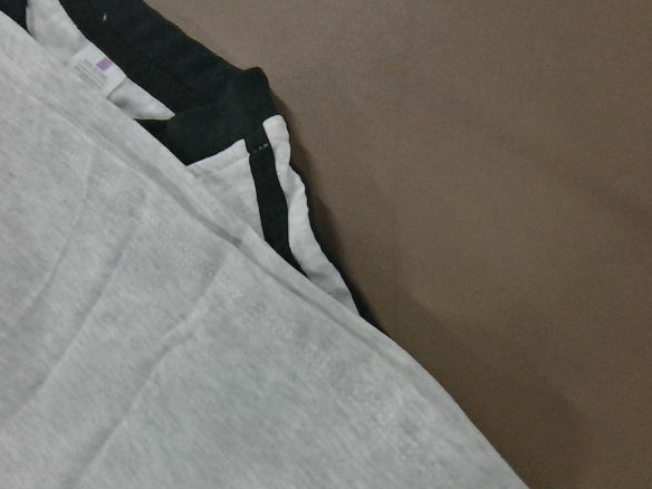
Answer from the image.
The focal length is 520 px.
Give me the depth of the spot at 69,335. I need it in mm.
211 millimetres.
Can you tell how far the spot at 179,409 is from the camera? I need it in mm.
196 millimetres.
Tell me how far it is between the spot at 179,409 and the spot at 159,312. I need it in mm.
38 millimetres.
